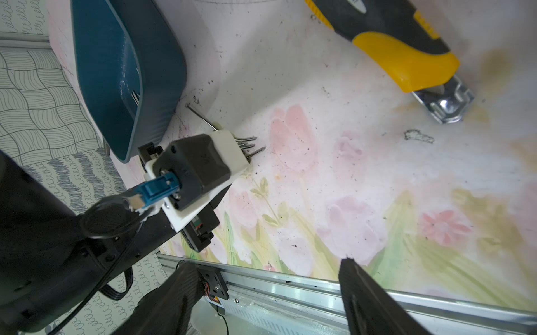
1. In the wrist camera's image, what's the vertical gap between the yellow-and-black utility knife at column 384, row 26 and the gripper's pointing direction?
up by 106 mm
2. Lateral offset, tool tip to the yellow-and-black utility knife?
right by 69 mm
3. Determine the axial distance between the fingertips and the yellow-and-black utility knife.
71 mm
